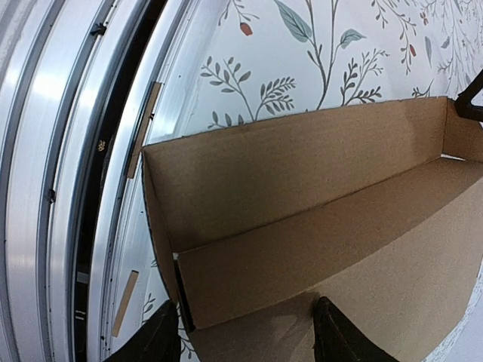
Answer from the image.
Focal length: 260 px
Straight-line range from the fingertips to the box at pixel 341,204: 0.085 m.
